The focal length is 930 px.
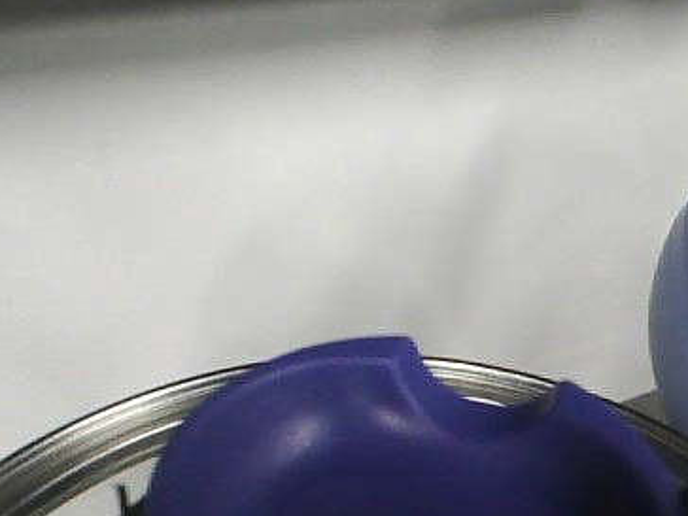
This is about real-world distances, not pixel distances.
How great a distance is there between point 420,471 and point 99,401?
33.1cm

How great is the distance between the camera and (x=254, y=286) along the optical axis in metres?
0.42

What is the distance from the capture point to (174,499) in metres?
0.10

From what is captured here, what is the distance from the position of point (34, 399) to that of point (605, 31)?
1.021ft

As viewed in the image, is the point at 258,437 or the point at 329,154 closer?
the point at 258,437

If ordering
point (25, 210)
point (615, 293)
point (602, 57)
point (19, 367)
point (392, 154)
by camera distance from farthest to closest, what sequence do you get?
point (615, 293) > point (602, 57) > point (392, 154) > point (19, 367) > point (25, 210)

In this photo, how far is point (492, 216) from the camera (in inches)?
18.50

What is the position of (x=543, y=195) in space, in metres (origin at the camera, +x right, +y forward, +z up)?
(0.104, 0.479, 0.033)

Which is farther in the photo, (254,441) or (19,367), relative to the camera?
(19,367)

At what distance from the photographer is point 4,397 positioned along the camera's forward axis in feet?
1.30

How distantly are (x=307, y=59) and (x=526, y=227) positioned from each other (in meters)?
0.16

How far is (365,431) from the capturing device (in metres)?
0.11

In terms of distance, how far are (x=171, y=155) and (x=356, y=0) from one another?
9.8 cm

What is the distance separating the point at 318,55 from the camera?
388 mm

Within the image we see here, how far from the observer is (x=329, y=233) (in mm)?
430

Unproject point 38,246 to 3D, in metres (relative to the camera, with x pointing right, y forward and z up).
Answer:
(-0.116, 0.372, 0.004)

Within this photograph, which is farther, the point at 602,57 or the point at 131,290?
the point at 602,57

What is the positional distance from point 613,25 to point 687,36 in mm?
53

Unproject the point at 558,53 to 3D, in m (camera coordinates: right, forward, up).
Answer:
(0.103, 0.444, 0.098)

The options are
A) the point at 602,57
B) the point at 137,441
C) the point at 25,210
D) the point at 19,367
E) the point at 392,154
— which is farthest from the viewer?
the point at 602,57

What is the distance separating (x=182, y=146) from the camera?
0.38 metres

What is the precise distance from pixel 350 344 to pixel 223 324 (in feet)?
1.04

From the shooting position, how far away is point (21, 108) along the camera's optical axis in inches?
13.63
